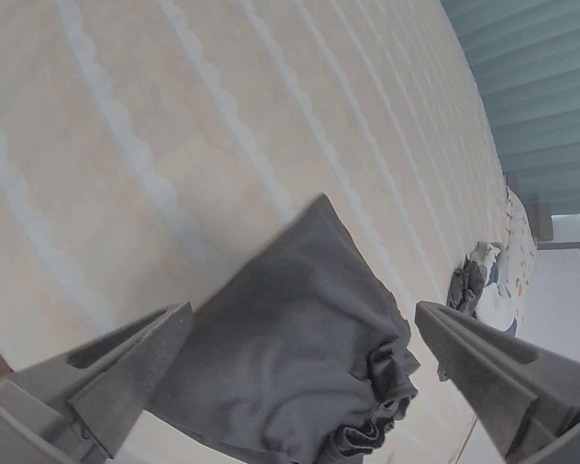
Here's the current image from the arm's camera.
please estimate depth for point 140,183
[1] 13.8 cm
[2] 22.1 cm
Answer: 1
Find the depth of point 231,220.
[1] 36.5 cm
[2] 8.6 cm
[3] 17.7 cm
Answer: 3
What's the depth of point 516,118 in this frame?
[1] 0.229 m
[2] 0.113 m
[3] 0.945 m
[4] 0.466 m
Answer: 3
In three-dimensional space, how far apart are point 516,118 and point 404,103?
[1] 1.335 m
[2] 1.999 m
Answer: 1
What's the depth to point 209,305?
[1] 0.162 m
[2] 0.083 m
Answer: 1
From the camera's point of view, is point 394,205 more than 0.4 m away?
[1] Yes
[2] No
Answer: 2
